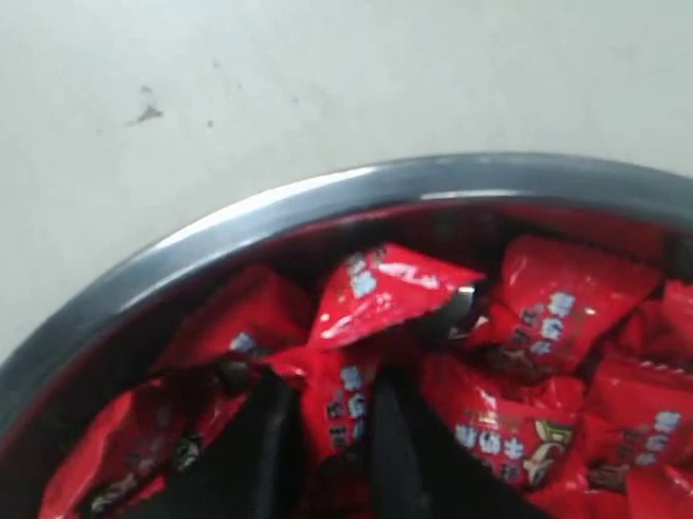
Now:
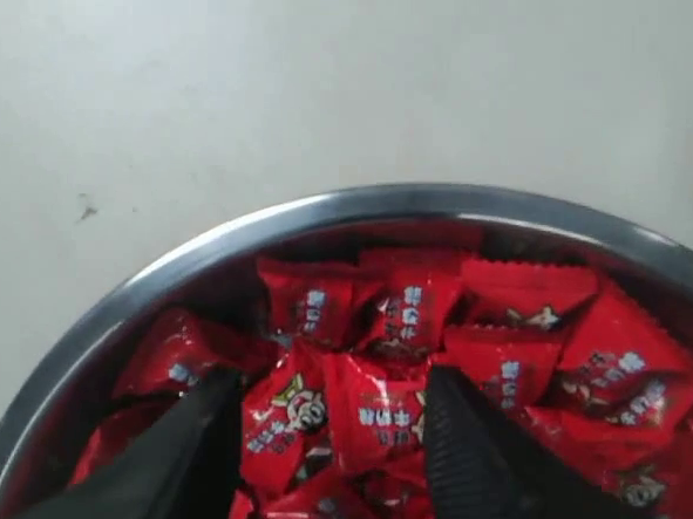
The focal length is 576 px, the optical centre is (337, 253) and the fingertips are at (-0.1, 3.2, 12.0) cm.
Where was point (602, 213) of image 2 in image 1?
out of view
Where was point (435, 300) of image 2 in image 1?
[589, 316]
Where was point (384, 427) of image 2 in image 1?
[489, 454]
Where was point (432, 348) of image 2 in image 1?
[561, 371]
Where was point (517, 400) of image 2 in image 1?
[662, 456]
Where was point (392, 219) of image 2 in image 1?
[569, 207]
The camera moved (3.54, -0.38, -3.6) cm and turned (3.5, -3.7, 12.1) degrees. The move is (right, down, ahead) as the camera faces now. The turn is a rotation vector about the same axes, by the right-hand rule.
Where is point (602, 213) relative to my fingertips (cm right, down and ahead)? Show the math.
Same point in image 1: out of view, so can't triangulate
Depth by eye ~ 12.5 cm
Right of the camera = (x - centre x) * depth / focal length = (602 - 337) * 12.5 / 576 = 5.8 cm
Down from the camera = (y - centre y) * depth / focal length = (213 - 253) * 12.5 / 576 = -0.9 cm
Offset = (right, down, depth) - fingertips = (5.8, -0.9, 12.5) - (-0.1, 3.2, 12.0) = (5.9, -4.1, 0.5) cm
If I closed now, would that point be between the fingertips? no
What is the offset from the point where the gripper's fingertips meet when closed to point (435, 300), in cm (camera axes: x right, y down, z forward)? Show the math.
Same point in image 1: (589, 316)
Lens distortion: small
Without the rotation = (589, 316) rotated by (-3.5, 3.7, -12.1) degrees = (648, 294)
Disparity in x = 648 - 435 = 213 px
Pixels from centre = 648 - 337 = 311 px
Depth = (focal length * move right - pixels from centre * move ahead) / disparity = (576 * 3.54 - 311 * (-3.6)) / 213 = (2039.04 - (-1119.6)) / 213 = 3158.64 / 213 = 14.8 cm
Right of the camera = (x - centre x) * depth / focal length = (435 - 337) * 14.8 / 576 = 2.5 cm
Down from the camera = (y - centre y) * depth / focal length = (300 - 253) * 14.8 / 576 = 1.2 cm
Offset = (right, down, depth) - fingertips = (2.5, 1.2, 14.8) - (-0.1, 3.2, 12.0) = (2.6, -2.0, 2.8) cm
If I closed now, would that point be between the fingertips? no
